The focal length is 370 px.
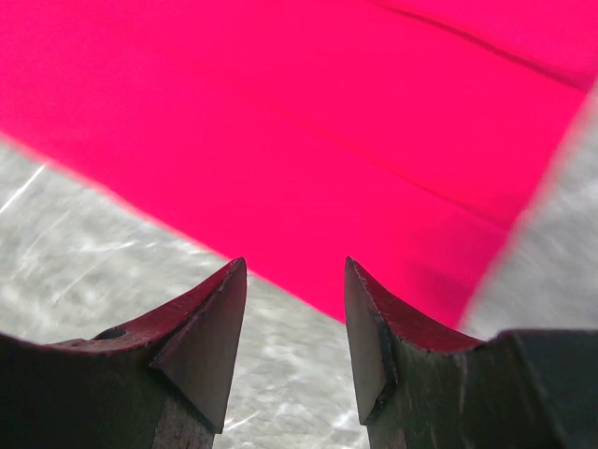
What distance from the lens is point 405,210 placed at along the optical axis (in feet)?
0.722

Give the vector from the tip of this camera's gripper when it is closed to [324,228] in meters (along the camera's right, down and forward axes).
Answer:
(0.017, -0.015, 0.081)

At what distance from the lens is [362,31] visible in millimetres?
205

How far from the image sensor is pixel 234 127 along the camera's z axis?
0.746 feet

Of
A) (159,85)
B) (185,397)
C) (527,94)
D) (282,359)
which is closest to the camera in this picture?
(185,397)

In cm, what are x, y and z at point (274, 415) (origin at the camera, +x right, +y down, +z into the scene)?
(-2.3, 14.0, 26.6)

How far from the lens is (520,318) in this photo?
0.226 m

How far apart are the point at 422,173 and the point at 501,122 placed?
1.99 inches

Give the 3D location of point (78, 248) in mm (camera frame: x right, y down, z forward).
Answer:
(-165, 19, 265)

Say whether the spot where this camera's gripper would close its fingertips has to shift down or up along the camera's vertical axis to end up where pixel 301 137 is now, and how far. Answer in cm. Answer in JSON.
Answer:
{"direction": "up", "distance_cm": 7.0}

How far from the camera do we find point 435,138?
0.692ft

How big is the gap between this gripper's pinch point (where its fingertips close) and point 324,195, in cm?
8.7

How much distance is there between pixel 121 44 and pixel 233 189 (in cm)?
11.4

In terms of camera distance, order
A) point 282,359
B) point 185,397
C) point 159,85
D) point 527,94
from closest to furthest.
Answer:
point 185,397, point 527,94, point 159,85, point 282,359

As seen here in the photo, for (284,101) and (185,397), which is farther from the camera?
(284,101)

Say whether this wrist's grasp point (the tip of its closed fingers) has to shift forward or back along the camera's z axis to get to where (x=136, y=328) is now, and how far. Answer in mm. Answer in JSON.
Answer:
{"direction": "back", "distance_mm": 69}

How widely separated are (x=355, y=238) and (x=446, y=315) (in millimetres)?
74

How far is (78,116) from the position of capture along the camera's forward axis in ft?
0.792

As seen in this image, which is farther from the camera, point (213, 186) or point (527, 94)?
point (213, 186)

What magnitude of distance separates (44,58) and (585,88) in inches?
12.81

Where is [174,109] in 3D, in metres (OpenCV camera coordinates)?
(-0.083, -0.071, 0.231)

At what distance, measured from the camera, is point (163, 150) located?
0.778 ft

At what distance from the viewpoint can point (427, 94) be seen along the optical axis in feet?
0.681

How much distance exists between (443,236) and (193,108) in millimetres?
172

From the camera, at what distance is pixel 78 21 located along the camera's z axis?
0.753 feet

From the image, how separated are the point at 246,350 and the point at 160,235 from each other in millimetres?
100
